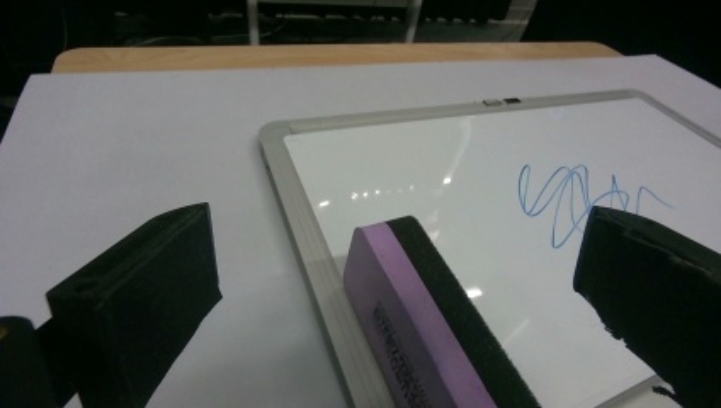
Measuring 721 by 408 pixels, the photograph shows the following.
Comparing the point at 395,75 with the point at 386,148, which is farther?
the point at 395,75

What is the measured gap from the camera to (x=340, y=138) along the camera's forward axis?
28.8cm

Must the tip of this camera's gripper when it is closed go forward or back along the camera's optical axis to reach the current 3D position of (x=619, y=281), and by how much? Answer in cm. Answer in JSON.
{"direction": "back", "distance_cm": 3.7}

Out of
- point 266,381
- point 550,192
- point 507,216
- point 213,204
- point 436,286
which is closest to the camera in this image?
point 436,286

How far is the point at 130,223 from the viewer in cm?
21.2

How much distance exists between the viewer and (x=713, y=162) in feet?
1.149

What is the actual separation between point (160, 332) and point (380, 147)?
238 millimetres

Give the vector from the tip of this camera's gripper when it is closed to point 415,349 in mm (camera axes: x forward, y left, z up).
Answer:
(20, -10, -45)

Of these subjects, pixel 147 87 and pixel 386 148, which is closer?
pixel 386 148

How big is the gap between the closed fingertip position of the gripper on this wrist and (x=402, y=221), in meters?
0.052

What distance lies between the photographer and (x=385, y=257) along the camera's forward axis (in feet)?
0.494

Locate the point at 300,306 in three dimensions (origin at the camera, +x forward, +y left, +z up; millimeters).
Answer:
(191, 31, -53)

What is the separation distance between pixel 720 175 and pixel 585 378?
11.31 inches

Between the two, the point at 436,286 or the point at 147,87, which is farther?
the point at 147,87

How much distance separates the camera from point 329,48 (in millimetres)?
464

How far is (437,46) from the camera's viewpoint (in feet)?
1.711

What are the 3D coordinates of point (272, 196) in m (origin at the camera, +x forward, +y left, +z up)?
(0.241, 0.057, 0.005)

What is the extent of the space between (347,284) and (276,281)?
40mm

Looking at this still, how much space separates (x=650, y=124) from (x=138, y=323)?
48.4 centimetres

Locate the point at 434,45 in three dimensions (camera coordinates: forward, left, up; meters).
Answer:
(0.524, -0.105, 0.227)

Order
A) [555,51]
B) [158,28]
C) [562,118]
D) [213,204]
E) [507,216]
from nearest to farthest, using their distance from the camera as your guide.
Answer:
1. [213,204]
2. [507,216]
3. [562,118]
4. [555,51]
5. [158,28]

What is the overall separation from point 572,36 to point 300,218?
4.309 feet

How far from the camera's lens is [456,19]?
2405 millimetres

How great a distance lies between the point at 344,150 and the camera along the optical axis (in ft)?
0.915

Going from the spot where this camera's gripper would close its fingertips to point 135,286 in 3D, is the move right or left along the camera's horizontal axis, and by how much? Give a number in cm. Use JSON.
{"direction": "left", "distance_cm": 4.7}

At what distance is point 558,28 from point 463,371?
1.446 m

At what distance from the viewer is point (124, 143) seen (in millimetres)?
260
